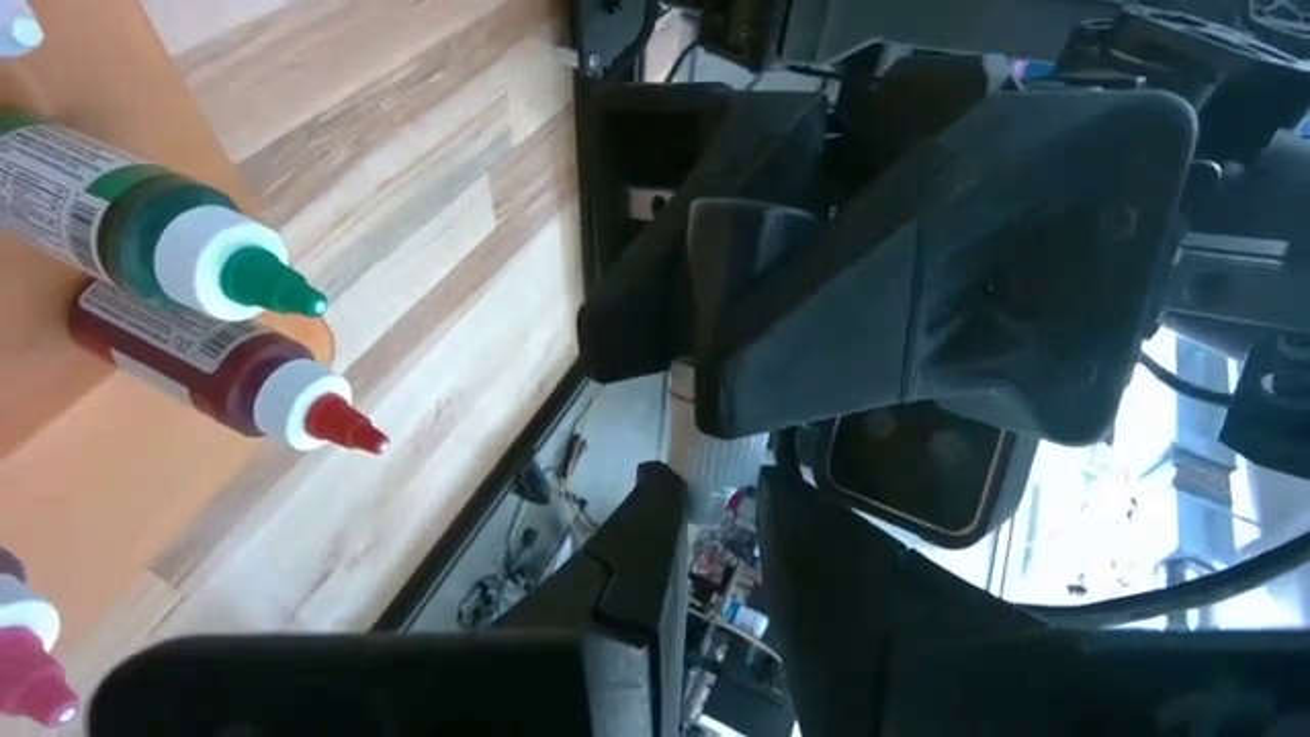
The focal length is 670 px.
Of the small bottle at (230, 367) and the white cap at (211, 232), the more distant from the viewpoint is the small bottle.
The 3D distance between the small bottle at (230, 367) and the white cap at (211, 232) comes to 6.1cm.
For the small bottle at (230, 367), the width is 3.2cm.
